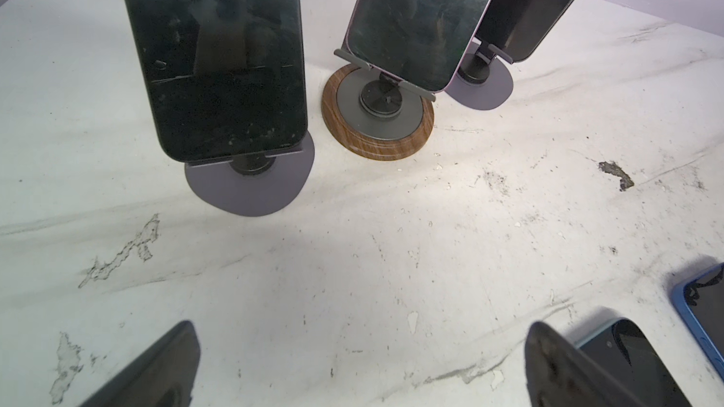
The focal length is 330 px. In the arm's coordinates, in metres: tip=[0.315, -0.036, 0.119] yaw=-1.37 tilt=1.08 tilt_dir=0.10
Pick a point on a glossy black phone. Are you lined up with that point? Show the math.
Glossy black phone: pixel (619, 348)
Going straight down, the gripper lands at: (327, 370)
Error right in the image ≈ 0.178 m
Error up in the image ≈ 0.010 m
Image right, in the arm's axes = (cos(yaw), sin(yaw)) = (cos(-1.37), sin(-1.37)) = (0.199, -0.980)
Image up, in the arm's axes = (-sin(yaw), cos(yaw)) = (0.980, 0.199)
Move = error right × image right + error up × image up = 0.178 × (0.199, -0.980) + 0.010 × (0.980, 0.199) = (0.045, -0.172) m
New position = tip + move = (0.315, -0.036) + (0.045, -0.172) = (0.360, -0.208) m
Length of the move = √(0.045² + (-0.172)²) = 0.178 m
Lined up (within 0.02 m)? 0.178 ≥ 0.02, so no
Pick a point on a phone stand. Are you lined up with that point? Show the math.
Phone stand: pixel (249, 185)
Going straight down, the gripper lands at: (327, 370)
Error right in the image ≈ -0.058 m
Error up in the image ≈ 0.099 m
Image right, in the arm's axes = (cos(yaw), sin(yaw)) = (cos(-1.37), sin(-1.37)) = (0.199, -0.980)
Image up, in the arm's axes = (-sin(yaw), cos(yaw)) = (0.980, 0.199)
Move = error right × image right + error up × image up = -0.058 × (0.199, -0.980) + 0.099 × (0.980, 0.199) = (0.085, 0.077) m
New position = tip + move = (0.315, -0.036) + (0.085, 0.077) = (0.400, 0.041) m
Length of the move = √(0.085² + 0.077²) = 0.115 m
Lined up (within 0.02 m)? 0.115 ≥ 0.02, so no
